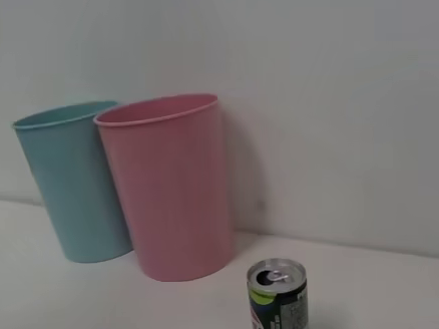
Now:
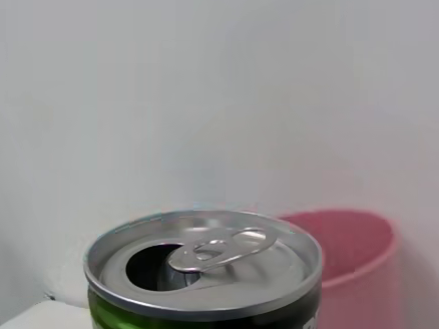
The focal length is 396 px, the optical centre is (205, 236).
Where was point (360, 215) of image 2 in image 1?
[207, 94]
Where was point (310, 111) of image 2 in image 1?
[179, 18]
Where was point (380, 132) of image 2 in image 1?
[222, 37]
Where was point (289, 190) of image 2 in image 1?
[166, 79]
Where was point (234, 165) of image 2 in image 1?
[128, 58]
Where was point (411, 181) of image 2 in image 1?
[239, 72]
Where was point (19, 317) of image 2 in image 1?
out of view
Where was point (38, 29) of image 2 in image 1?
out of view
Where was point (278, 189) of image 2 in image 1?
[158, 78]
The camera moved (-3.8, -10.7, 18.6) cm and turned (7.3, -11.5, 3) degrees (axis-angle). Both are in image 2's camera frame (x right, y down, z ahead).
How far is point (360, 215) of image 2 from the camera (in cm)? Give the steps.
Match in image 1: (207, 94)
Lens distortion: small
With the camera's turn undone = (207, 94) rotated by (-7.3, 11.5, -3) degrees = (280, 145)
Disparity in x = 280 − 360 = -80 px
Pixels from centre = 280 − 205 = 75 px
Depth = (focal length × move right − pixels from centre × move ahead) ÷ disparity = (396 × (-3.8) − 75 × 18.6) ÷ (-80) = (-1504.8 − 1395) ÷ (-80) = -2899.8 ÷ (-80) = 36.2 cm
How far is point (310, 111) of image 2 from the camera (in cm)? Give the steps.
Match in image 1: (179, 18)
Lens distortion: small
With the camera's turn undone = (179, 18) rotated by (-7.3, 11.5, -3) degrees = (249, 79)
Disparity in x = 249 − 310 = -61 px
Pixels from centre = 249 − 205 = 44 px
Depth = (focal length × move right − pixels from centre × move ahead) ÷ disparity = (396 × (-3.8) − 44 × 18.6) ÷ (-61) = (-1504.8 − 818.4) ÷ (-61) = -2323.2 ÷ (-61) = 38.1 cm
